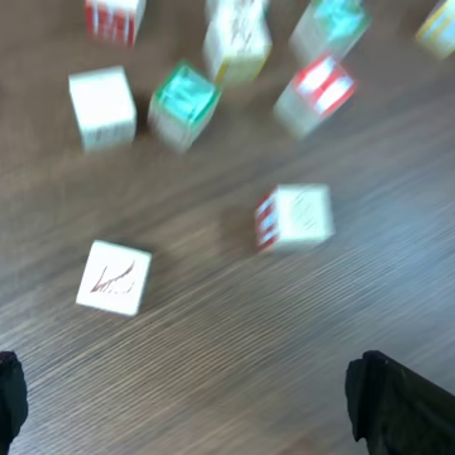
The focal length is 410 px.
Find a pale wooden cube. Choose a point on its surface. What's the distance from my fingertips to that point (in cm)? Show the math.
Where the fingertips would meet: pixel (189, 373), depth ≈ 9.5 cm
Pale wooden cube: pixel (104, 103), depth ≈ 22.4 cm
Ahead = object depth - fingertip depth = 22.4 - 9.5 = 12.9 cm
Right of the fingertips ≈ -4.8 cm
Down from the fingertips ≈ -10.2 cm
Total distance = √(ahead² + right² + down²) = √(12.9² + (-4.8)² + (-10.2)²) = 17.1 cm
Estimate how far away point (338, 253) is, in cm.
25.4
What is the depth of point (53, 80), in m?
0.254
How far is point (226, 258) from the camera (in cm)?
24.4
